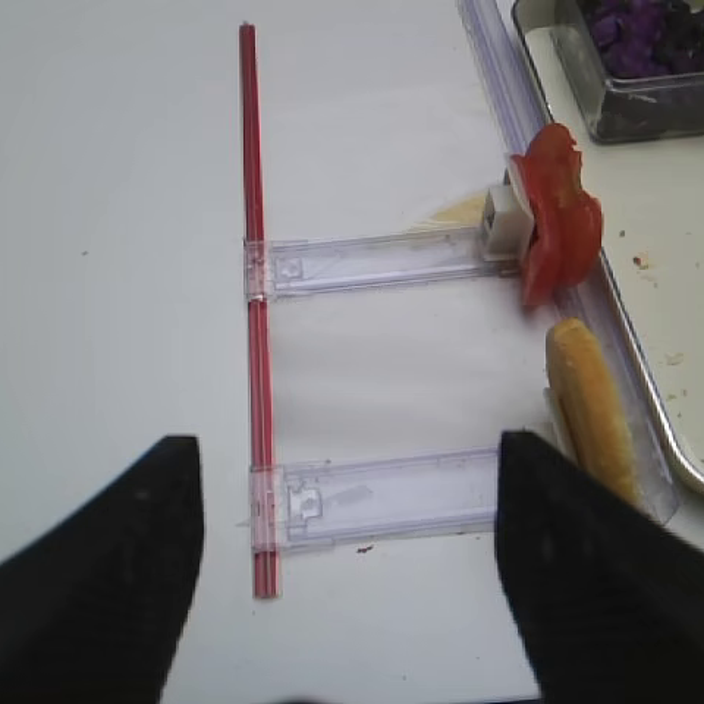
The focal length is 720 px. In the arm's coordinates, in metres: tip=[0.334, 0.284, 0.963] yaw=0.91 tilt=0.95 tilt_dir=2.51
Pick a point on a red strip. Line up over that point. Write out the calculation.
Red strip: at (260, 360)
Going straight down, the gripper lands at: (363, 662)
Error right in the picture ≈ -0.051 m
Error up in the picture ≈ 0.143 m
Picture right, in the arm's axes = (cos(yaw), sin(yaw)) = (cos(0.91), sin(0.91)) = (0.614, 0.790)
Picture up, in the arm's axes = (-sin(yaw), cos(yaw)) = (-0.790, 0.614)
Move = error right · picture right + error up · picture up = -0.051 · (0.614, 0.790) + 0.143 · (-0.790, 0.614) = (-0.144, 0.048) m
New position = tip + move = (0.334, 0.284) + (-0.144, 0.048) = (0.190, 0.332) m
Distance to move = √((-0.144)² + 0.048²) = 0.152 m
Lined up before moving (within 0.02 m)? 0.152 ≥ 0.02, so no
